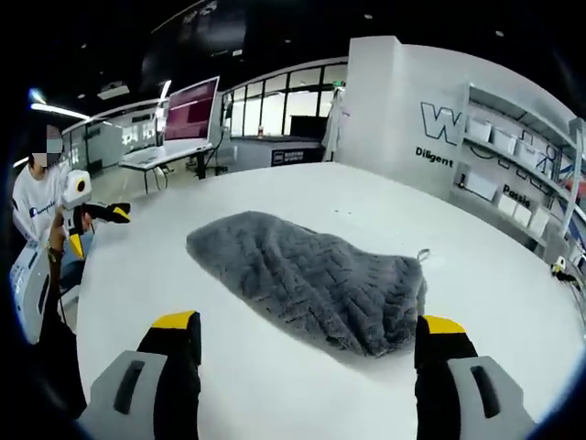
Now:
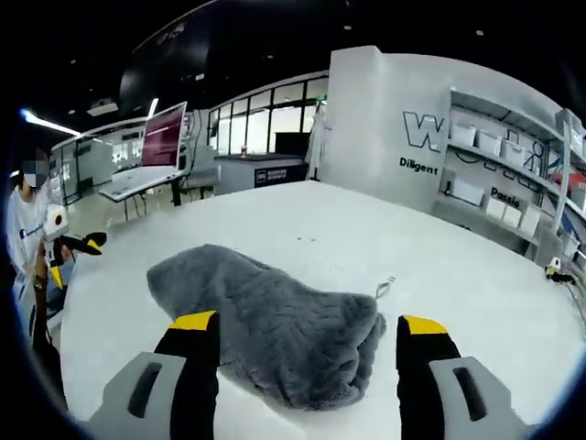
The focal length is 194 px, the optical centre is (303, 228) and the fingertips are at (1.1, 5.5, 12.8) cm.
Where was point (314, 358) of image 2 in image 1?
[382, 307]
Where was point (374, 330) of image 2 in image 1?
[421, 288]
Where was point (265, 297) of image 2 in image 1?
[322, 257]
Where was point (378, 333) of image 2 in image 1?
[423, 292]
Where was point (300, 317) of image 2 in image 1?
[362, 273]
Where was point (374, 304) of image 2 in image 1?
[420, 266]
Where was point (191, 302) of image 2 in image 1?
[245, 264]
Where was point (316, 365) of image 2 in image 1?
[383, 313]
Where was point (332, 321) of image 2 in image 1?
[390, 276]
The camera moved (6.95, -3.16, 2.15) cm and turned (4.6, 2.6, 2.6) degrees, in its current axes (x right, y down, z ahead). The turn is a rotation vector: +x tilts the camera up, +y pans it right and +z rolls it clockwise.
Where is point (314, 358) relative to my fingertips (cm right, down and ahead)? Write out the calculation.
In image 1: (382, 307)
Lens distortion: too large to triangulate
Estimated depth ~ 15.4 cm
Right of the camera ~ 1.1 cm
Down from the camera ~ 12.4 cm
From the fingertips = (right, down, depth) - fingertips = (1.1, 12.4, 15.4) - (1.1, 5.5, 12.8) = (0.0, 6.9, 2.6) cm
Would closing now pinch that exact spot? no
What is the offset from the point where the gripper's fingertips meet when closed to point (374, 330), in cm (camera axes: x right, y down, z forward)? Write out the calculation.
In image 1: (421, 288)
Lens distortion: too large to triangulate
Estimated depth ~ 20.2 cm
Right of the camera ~ 8.6 cm
Down from the camera ~ 12.5 cm
From the fingertips = (right, down, depth) - fingertips = (8.6, 12.5, 20.2) - (1.1, 5.5, 12.8) = (7.5, 7.0, 7.4) cm
Would closing now pinch that exact spot? no
